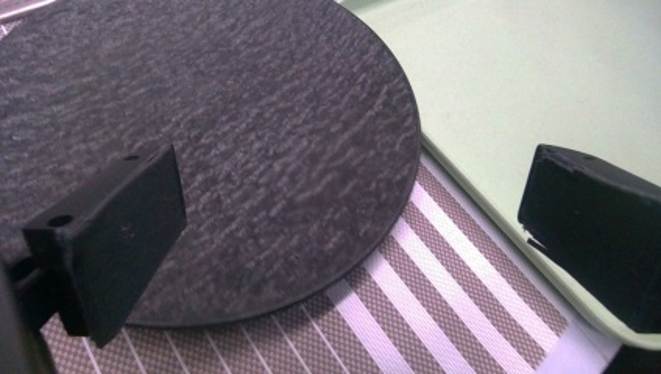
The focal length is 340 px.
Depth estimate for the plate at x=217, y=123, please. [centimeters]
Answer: Roughly 16.9 cm.
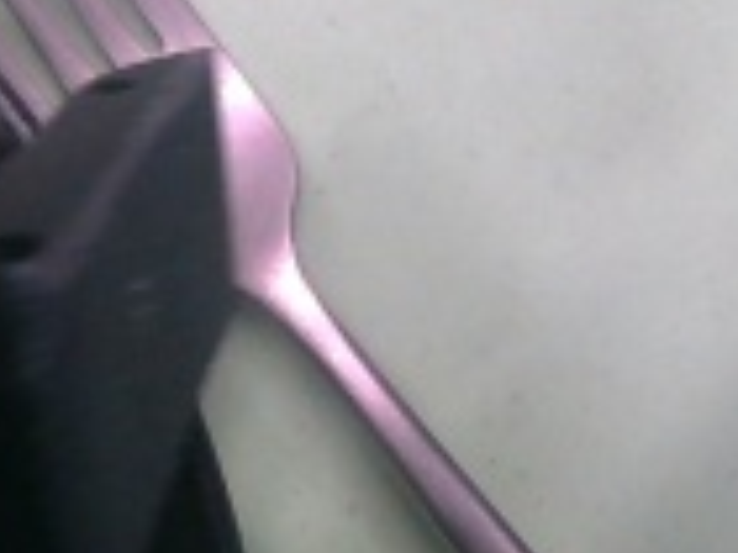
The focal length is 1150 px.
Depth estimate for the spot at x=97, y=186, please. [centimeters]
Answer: Roughly 8.2 cm.
